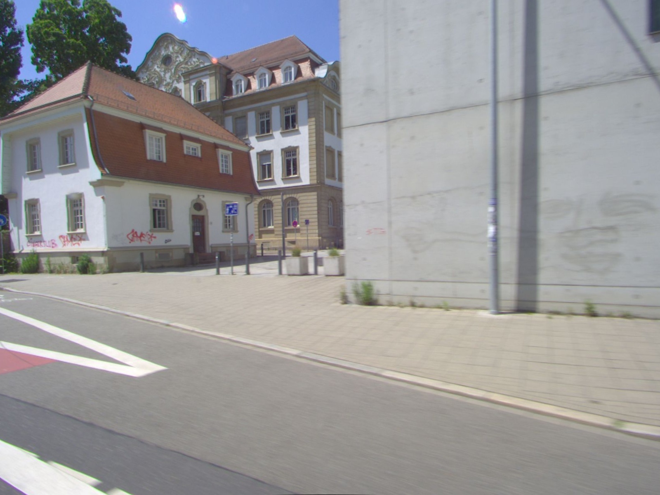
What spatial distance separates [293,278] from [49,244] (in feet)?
50.8

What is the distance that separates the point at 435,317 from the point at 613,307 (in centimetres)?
290

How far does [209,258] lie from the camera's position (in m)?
24.2

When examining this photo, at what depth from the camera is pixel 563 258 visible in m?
7.23

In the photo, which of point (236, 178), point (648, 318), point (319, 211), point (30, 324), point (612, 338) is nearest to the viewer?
point (612, 338)

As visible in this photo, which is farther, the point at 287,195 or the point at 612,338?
the point at 287,195

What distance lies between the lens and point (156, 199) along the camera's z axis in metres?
21.8

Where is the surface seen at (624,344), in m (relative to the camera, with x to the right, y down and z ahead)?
(4.01, 1.27, 5.56)

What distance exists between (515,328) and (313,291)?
226 inches

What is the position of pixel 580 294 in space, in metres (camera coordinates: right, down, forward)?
(4.36, 0.79, 7.13)

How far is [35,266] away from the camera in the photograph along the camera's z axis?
2150 centimetres

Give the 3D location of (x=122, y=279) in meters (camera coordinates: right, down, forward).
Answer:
(-8.56, 1.27, 16.53)

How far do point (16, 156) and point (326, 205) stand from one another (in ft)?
78.5

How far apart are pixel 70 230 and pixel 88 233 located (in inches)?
57.3

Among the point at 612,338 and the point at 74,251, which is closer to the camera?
the point at 612,338

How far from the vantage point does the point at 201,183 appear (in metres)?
24.2

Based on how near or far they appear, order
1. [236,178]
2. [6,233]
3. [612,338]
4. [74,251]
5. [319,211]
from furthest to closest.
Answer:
[319,211], [236,178], [6,233], [74,251], [612,338]

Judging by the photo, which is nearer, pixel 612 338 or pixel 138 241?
pixel 612 338

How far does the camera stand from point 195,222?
24385 millimetres

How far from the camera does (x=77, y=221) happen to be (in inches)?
807

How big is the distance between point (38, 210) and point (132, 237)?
6511 mm

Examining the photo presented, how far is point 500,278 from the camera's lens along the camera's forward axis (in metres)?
7.36

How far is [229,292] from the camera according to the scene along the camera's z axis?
11.9 metres
